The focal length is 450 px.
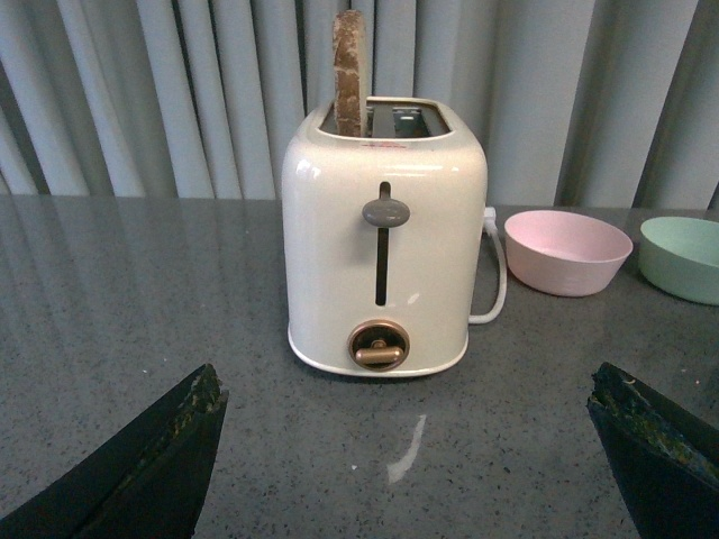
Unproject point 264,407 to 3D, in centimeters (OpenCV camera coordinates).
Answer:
(-6.2, 8.7, 29.6)

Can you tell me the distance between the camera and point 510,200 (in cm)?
63.7

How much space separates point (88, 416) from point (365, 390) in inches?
7.18

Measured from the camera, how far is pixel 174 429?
3.03 inches

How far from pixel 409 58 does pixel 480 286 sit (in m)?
0.29

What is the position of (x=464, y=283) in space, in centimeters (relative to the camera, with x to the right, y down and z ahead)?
(6.6, 0.5, 27.9)

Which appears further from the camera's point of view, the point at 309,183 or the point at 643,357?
the point at 643,357

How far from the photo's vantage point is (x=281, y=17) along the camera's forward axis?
0.51m

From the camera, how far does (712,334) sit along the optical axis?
1.225ft

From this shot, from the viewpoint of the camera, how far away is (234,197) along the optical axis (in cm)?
64.4

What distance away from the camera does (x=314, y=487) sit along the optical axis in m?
0.24

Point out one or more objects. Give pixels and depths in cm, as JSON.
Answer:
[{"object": "toaster", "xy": [382, 270], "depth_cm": 25.9}, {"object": "bread slice", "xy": [349, 69], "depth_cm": 29.5}]

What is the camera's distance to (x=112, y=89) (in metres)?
0.57

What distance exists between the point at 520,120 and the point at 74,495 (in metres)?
0.61

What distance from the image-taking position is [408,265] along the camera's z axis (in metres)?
0.26

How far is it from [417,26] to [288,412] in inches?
17.96

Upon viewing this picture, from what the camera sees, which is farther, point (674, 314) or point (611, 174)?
point (611, 174)

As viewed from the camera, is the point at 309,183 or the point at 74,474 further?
the point at 309,183
